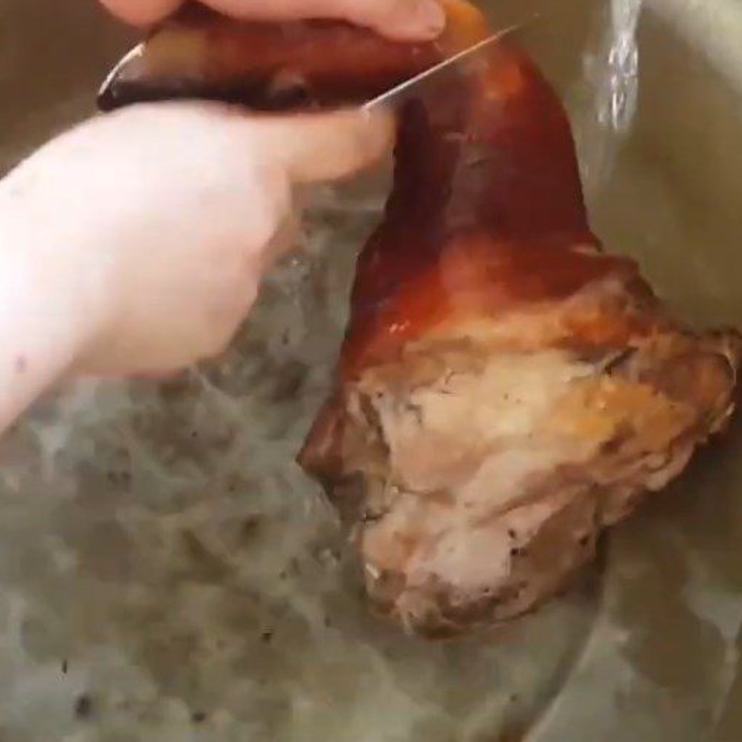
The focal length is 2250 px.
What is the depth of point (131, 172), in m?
0.91
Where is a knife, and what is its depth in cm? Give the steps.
Pixel: (438, 68)
Endpoints: (362, 107), (526, 21)
Apparent size = √((526 - 362)² + (107 - 21)²) = 185 px
Real size ≈ 8.5 cm
Depth = focal length × real size / apparent size = 2250 × 8.5 / 185 = 103.4 cm
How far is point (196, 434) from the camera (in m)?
1.20
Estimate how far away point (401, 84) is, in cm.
102.7
